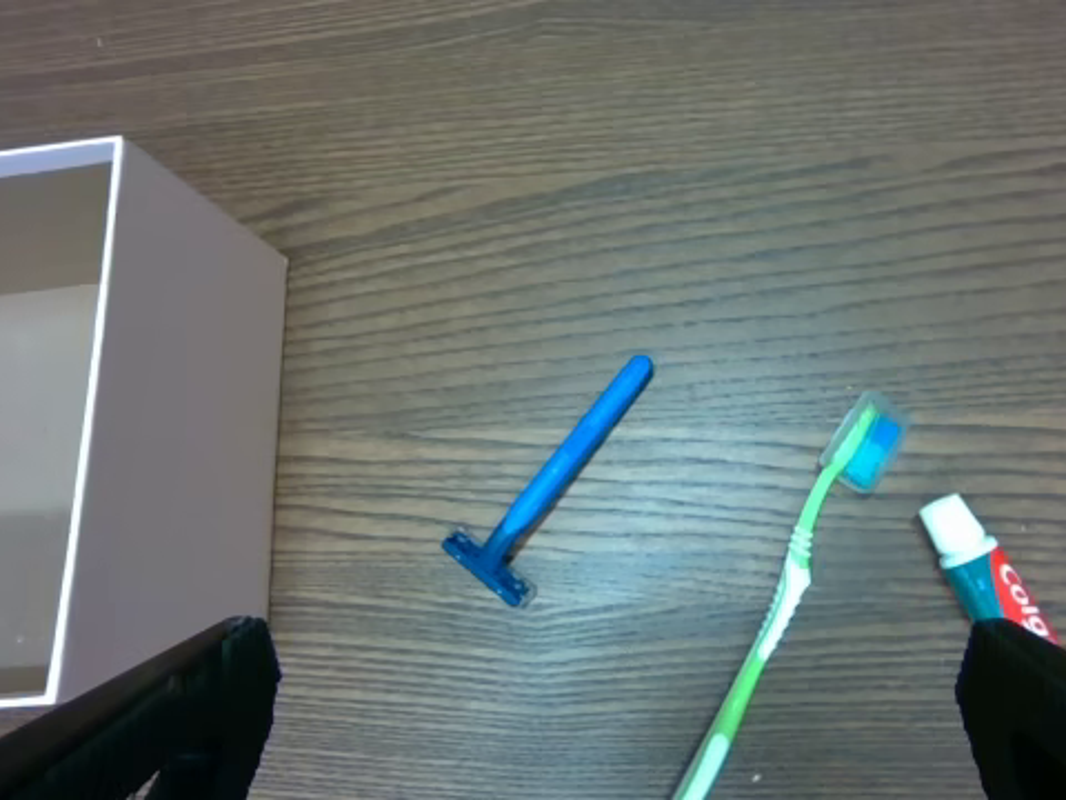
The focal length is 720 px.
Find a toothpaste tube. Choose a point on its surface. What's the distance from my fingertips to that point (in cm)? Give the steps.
Where the fingertips would meet: at (605, 662), depth ~ 9.5 cm
Toothpaste tube: at (984, 581), depth ~ 25.5 cm
Forward = object depth - fingertip depth = 25.5 - 9.5 = 16.0 cm
Right of the fingertips ~ 13.5 cm
Down from the fingertips ~ 3.1 cm
Distance = sqrt(forward**2 + right**2 + down**2) = sqrt(16.0**2 + 13.5**2 + 3.1**2) = 21.2 cm
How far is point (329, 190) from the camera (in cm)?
35.6
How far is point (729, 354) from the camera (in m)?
0.308
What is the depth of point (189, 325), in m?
0.274
